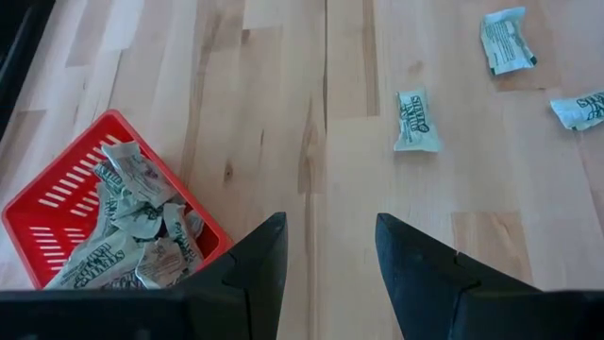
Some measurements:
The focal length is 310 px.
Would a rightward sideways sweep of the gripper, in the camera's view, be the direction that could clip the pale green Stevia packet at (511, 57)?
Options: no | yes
yes
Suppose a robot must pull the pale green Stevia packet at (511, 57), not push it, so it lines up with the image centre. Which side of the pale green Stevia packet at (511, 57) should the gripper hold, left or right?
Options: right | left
left
